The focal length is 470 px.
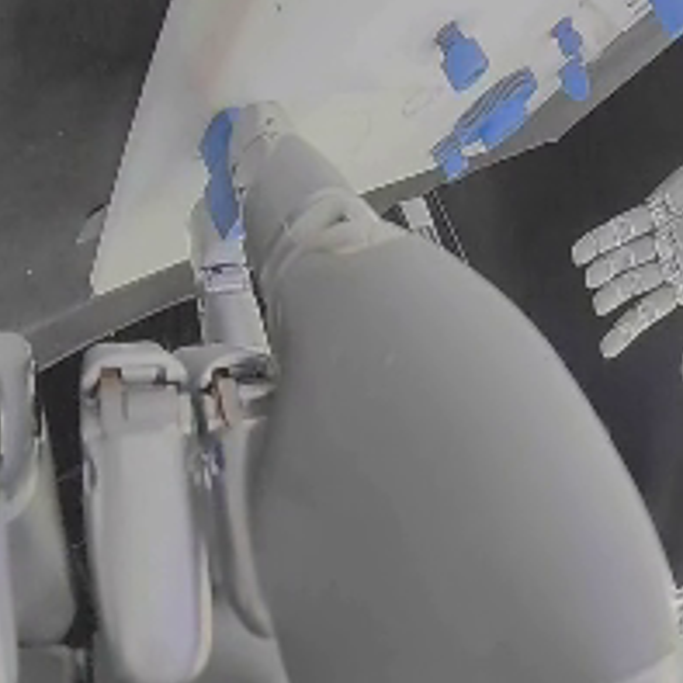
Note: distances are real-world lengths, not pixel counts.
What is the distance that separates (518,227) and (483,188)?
112 millimetres

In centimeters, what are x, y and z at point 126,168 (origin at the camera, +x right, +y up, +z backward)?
(-6.3, 4.0, -12.4)

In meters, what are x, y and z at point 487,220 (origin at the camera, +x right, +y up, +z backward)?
(0.356, 0.234, -1.092)

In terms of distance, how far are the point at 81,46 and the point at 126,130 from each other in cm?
3.6

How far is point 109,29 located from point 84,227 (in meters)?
0.076

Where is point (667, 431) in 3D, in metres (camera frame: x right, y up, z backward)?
(0.798, -0.190, -0.986)

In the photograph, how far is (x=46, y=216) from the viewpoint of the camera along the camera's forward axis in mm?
128

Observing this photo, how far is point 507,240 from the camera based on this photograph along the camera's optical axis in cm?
108.0

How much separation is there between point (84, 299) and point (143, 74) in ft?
0.392

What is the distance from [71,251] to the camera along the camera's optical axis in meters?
0.155

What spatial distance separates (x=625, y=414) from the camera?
1027 mm

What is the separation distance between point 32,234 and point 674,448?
50.50 inches

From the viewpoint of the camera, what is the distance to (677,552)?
1016 mm

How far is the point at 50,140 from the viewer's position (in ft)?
0.339

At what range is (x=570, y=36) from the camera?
216mm

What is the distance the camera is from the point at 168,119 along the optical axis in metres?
0.111

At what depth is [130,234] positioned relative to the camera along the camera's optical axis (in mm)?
160
